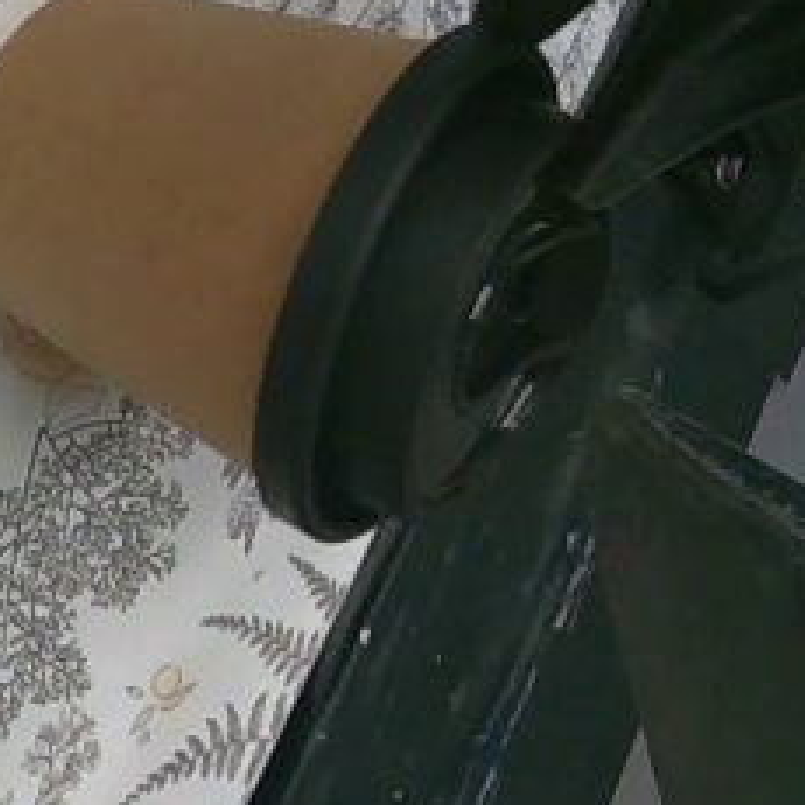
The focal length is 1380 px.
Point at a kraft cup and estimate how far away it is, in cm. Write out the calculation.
Position in the image: (131, 148)
Edges: (59, 348), (204, 2)
Apparent size = √((204 − 59)² + (348 − 2)²) = 375 px
Actual size ≈ 6.5 cm
Distance = focal length × actual size / apparent size = 1380 × 6.5 / 375 = 23.9 cm
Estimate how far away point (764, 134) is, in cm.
44.3
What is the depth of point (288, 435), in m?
0.201
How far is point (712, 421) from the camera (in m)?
0.442
